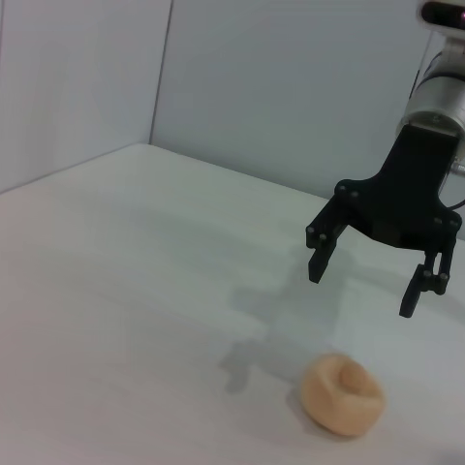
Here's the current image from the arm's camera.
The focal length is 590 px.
Question: Looking at the picture, what's the actual width of the pastry? [cm]
Answer: 6.1

